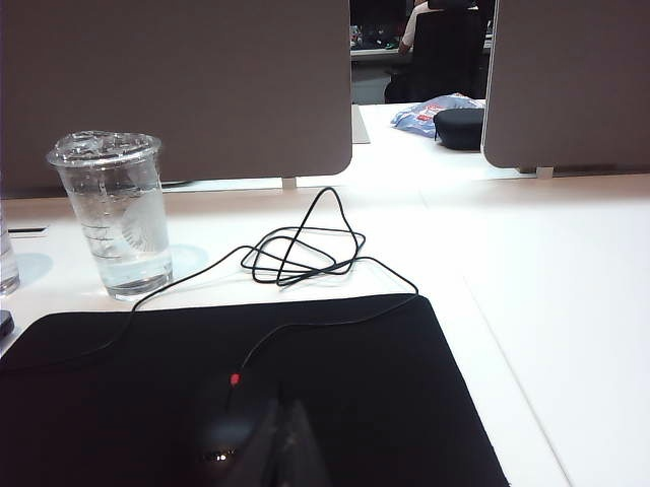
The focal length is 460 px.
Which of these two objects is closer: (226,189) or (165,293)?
(165,293)

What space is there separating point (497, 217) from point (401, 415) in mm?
381

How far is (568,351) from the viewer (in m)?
0.365

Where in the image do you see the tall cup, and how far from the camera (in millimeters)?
(114,212), 414 millimeters

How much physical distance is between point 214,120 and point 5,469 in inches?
20.58

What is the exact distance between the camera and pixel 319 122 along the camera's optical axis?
69.2 cm

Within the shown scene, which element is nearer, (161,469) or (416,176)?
(161,469)

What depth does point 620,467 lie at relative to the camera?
0.269 metres

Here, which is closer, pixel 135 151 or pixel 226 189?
pixel 135 151

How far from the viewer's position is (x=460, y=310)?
16.53 inches

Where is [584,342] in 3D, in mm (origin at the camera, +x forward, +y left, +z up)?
(374, -204, -81)

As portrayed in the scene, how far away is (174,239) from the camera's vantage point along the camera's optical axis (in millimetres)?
583

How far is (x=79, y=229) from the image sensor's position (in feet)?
2.050

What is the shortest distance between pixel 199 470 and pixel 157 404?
71 millimetres

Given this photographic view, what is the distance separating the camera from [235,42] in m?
0.636

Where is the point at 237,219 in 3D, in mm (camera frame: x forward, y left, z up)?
(638, 130, 31)

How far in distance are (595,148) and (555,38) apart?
184mm

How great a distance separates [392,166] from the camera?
0.839 m
